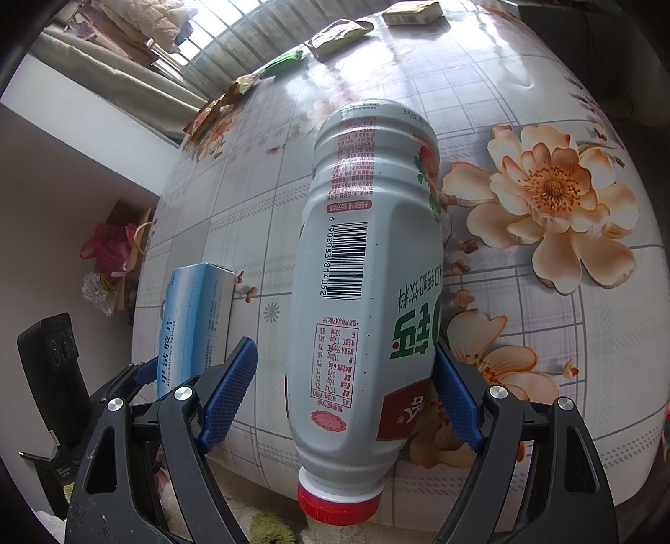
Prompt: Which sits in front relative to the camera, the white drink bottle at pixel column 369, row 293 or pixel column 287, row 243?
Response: white drink bottle at pixel column 369, row 293

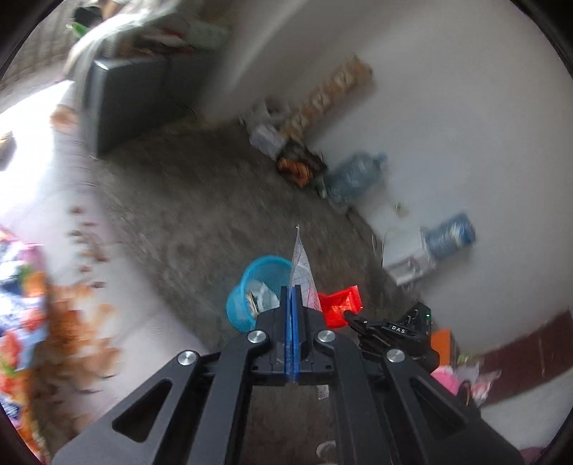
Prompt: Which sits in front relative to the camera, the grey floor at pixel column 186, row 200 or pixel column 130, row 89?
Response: pixel column 130, row 89

